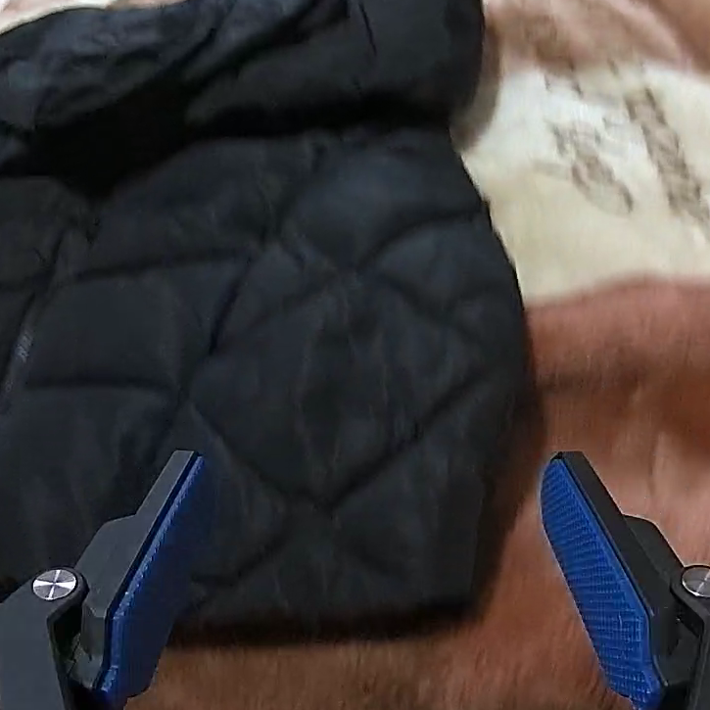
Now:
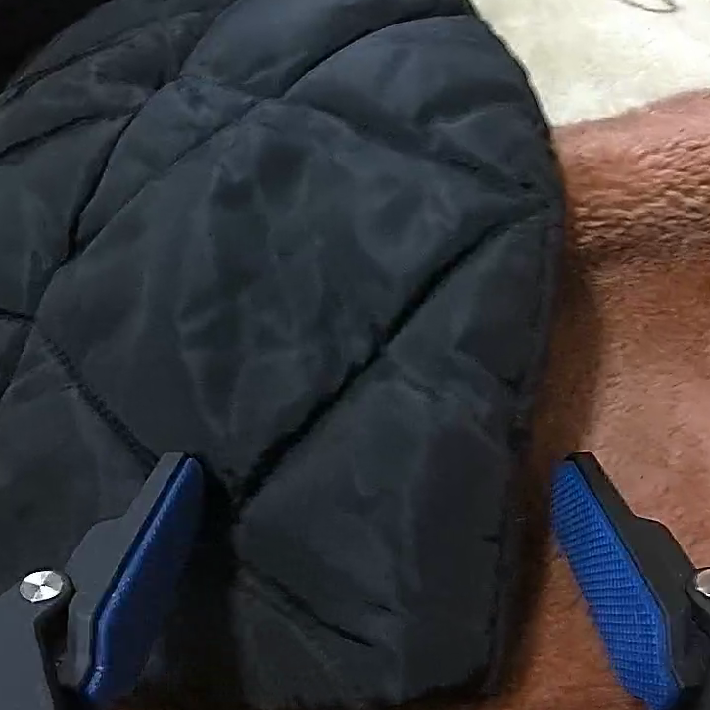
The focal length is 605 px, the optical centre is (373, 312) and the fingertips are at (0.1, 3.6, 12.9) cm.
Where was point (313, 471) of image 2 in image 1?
[380, 489]
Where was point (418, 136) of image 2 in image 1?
[447, 317]
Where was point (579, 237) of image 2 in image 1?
[537, 373]
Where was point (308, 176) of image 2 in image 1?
[381, 334]
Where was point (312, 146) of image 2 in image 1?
[383, 313]
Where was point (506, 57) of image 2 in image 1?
[504, 258]
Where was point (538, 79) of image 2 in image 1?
[523, 269]
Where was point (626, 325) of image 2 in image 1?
[561, 428]
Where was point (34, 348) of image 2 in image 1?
[187, 414]
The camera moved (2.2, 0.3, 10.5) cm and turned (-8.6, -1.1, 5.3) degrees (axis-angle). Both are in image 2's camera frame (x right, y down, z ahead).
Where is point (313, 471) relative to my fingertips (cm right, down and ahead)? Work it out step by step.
Match in image 1: (380, 489)
Lens distortion: small
Corrected for the turn = (380, 489) rotated by (8.6, 1.1, -5.3) degrees = (403, 392)
Shift in x = 403 - 313 = 90 px
Pixels from centre = 403 - 373 = 30 px
Depth = (focal length * move right - pixels from centre * move ahead) / shift = (605 * 2.2 - 30 * 10.5) / 90 = (1331 - 315) / 90 = 1016 / 90 = 11.3 cm
Right of the camera ~ -1.2 cm
Down from the camera ~ 3.1 cm
From the fingertips = (right, down, depth) - fingertips = (-1.2, 3.1, 11.3) - (0.1, 3.6, 12.9) = (-1.3, -0.5, -1.6) cm
Would the fingertips close on that exact spot? yes
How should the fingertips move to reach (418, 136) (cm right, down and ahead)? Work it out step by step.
Match in image 1: (447, 317)
Lens distortion: small
Corrected for the turn = (447, 317) rotated by (8.6, 1.1, -5.3) degrees = (456, 218)
Shift in y = 218 - 136 = 82 px
Pixels from centre = 218 - 312 = -94 px
Depth = (focal length * move down - pixels from centre * move ahead) / shift = (605 * 0.3 - (-94) * 10.5) / 82 = (181.5 - (-987)) / 82 = 1168.5 / 82 = 14.2 cm
Right of the camera = (x - centre x) * depth / focal length = (418 - 373) * 14.2 / 605 = 1.1 cm
Down from the camera = (y - centre y) * depth / focal length = (136 - 312) * 14.2 / 605 = -4.1 cm
From the fingertips = (right, down, depth) - fingertips = (1.1, -4.1, 14.2) - (0.1, 3.6, 12.9) = (1.0, -7.7, 1.3) cm
Would the fingertips close on that exact spot? no
